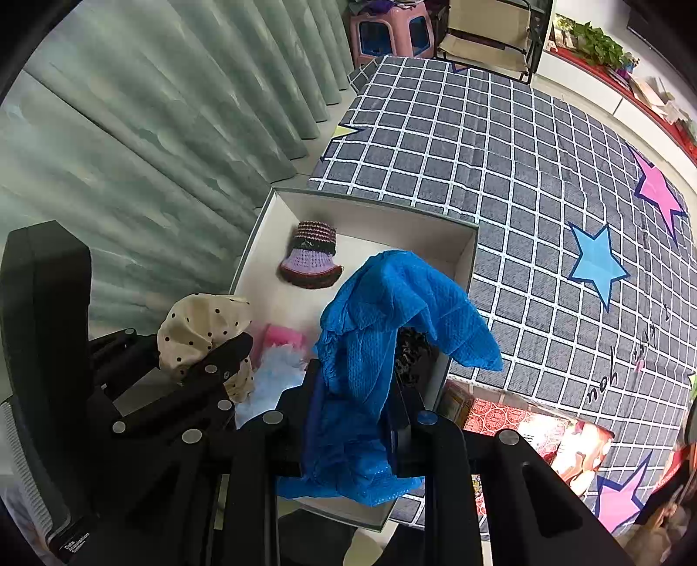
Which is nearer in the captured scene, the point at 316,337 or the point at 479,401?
the point at 479,401

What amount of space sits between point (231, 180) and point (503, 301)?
0.869m

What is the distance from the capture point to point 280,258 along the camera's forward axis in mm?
311

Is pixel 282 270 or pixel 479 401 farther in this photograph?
pixel 282 270

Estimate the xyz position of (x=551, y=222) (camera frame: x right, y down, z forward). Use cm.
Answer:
(27.3, -10.2, 28.2)

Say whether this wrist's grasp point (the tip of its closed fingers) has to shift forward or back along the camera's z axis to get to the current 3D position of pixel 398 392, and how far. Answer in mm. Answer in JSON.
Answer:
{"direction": "back", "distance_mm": 37}

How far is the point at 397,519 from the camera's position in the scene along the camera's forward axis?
239 mm

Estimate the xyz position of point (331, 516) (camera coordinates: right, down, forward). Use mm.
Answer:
(-18, 193, 178)

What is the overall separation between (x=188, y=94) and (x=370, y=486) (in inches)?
33.38

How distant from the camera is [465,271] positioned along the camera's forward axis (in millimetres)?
225

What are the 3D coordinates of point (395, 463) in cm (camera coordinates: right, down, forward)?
(1.3, 4.8, 6.6)

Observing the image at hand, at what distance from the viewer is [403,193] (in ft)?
1.077

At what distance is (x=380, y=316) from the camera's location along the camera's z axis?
0.089 meters

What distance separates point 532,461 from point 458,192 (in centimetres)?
33.1

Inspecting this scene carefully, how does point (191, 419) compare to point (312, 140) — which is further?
point (312, 140)

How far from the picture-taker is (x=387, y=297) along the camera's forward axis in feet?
0.279

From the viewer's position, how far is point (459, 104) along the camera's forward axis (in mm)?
338

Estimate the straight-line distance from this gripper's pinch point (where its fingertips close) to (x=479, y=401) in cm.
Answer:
7.8

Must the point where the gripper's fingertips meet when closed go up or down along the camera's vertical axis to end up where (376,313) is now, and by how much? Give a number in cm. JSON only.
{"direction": "up", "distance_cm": 3.1}

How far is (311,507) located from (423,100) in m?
0.566

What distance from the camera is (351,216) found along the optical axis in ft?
0.895

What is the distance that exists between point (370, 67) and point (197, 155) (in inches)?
21.15

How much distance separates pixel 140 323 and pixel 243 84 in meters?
0.802

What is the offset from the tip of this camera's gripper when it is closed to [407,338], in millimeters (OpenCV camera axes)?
(51, 3, 118)

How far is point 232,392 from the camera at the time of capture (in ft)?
0.546

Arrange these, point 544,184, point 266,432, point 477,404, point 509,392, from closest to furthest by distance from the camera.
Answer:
point 266,432, point 477,404, point 509,392, point 544,184

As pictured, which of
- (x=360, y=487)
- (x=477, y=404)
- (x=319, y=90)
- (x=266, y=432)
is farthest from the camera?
(x=319, y=90)
